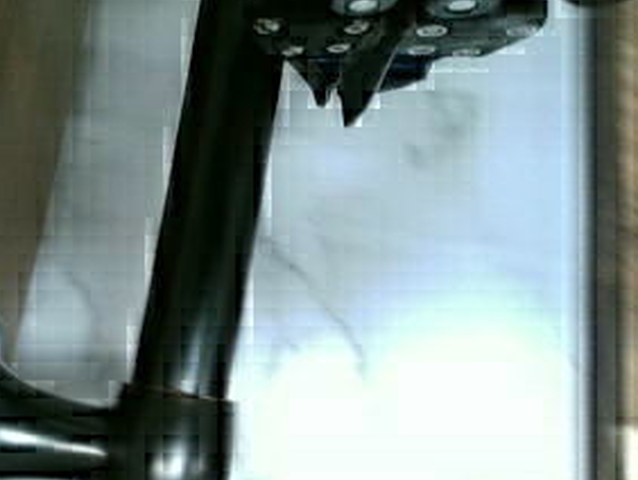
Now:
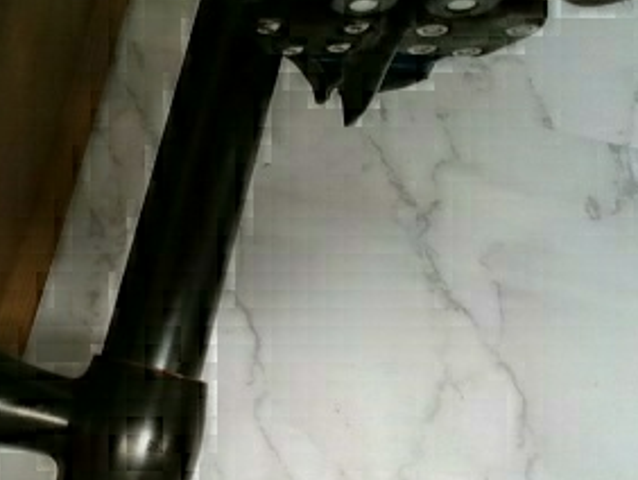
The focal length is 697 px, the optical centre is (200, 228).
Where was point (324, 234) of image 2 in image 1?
[151, 206]
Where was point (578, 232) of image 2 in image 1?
[398, 183]
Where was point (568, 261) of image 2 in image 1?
[390, 212]
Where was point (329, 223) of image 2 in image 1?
[155, 194]
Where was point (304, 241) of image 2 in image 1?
[131, 214]
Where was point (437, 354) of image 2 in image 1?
[265, 313]
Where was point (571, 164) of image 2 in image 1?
[390, 117]
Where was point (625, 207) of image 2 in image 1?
[444, 155]
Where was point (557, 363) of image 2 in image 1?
[382, 312]
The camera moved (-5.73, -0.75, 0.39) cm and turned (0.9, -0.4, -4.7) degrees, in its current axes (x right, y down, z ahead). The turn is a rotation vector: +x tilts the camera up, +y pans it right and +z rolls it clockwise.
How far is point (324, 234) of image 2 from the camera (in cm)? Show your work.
Match in image 1: (151, 206)
Lens distortion: small
Without the rotation = (151, 206) rotated by (-0.9, 0.4, 4.7) degrees = (157, 213)
Shift in x = 157 - 324 = -167 px
Pixels from centre = 157 - 200 = -43 px
Depth = (focal length * move right - pixels from centre * move ahead) / shift = (697 * (-5.73) - (-43) * 0.39) / (-167) = (-3993.81 - (-16.77)) / (-167) = -3977.04 / (-167) = 23.8 cm
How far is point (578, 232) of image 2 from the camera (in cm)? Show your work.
Match in image 1: (398, 183)
Lens distortion: small
Without the rotation = (398, 183) rotated by (-0.9, 0.4, 4.7) degrees = (406, 210)
Shift in x = 406 - 578 = -172 px
Pixels from centre = 406 - 200 = 206 px
Depth = (focal length * move right - pixels from centre * move ahead) / shift = (697 * (-5.73) - 206 * 0.39) / (-172) = (-3993.81 - 80.34) / (-172) = -4074.15 / (-172) = 23.7 cm
